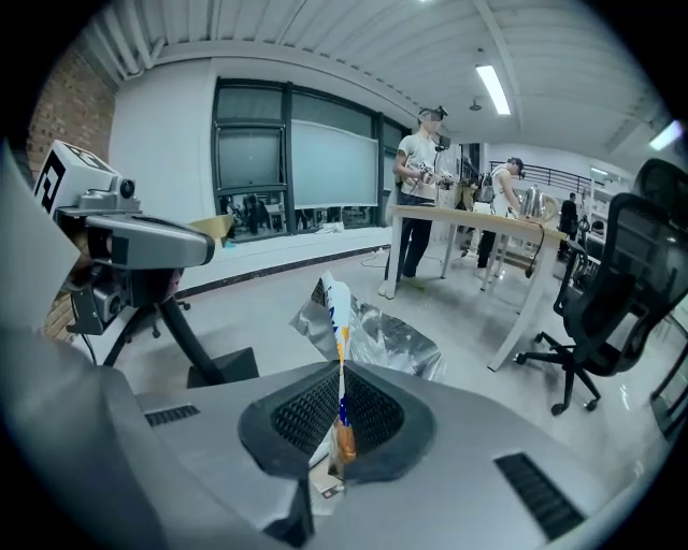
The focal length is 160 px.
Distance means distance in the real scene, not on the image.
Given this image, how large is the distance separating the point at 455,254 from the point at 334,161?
2655 millimetres

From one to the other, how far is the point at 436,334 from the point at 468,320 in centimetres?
35.1

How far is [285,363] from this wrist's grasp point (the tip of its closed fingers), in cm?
83.0

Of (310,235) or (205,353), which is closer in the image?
(205,353)

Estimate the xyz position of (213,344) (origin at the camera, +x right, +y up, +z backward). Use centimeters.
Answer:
(-84.1, -41.6, -84.0)

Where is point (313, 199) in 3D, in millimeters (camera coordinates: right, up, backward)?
(-445, 1188, -2218)

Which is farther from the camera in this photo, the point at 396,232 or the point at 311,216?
the point at 311,216

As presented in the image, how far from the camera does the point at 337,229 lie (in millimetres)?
2464

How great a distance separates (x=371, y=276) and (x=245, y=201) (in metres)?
1.816

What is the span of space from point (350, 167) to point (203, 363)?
2959mm

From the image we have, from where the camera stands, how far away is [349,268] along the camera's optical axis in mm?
2070

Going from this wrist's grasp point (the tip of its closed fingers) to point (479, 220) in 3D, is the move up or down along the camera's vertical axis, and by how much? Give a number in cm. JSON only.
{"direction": "up", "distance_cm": 32.7}

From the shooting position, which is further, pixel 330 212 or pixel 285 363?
pixel 330 212

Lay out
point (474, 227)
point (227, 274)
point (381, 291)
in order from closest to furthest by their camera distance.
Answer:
point (474, 227), point (381, 291), point (227, 274)

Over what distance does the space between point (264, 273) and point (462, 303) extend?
212.3cm

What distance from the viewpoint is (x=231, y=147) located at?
4.558 ft

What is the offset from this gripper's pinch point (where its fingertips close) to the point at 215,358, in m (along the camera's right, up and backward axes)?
(-0.718, -0.391, -0.617)

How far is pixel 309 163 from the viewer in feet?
6.480

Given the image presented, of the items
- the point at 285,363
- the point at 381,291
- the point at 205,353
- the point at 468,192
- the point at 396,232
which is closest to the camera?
the point at 205,353

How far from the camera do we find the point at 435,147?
1.073 m

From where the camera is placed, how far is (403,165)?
3.698 feet

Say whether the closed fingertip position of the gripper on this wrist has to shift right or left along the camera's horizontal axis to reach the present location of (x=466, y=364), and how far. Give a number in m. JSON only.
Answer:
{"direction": "right", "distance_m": 0.679}

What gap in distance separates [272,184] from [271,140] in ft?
2.032

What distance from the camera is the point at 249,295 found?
1420 millimetres

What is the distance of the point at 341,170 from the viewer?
7.480 ft

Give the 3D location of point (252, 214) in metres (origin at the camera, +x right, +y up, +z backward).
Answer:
(-1.187, 0.853, -1.857)

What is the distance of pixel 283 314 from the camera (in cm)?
117.6
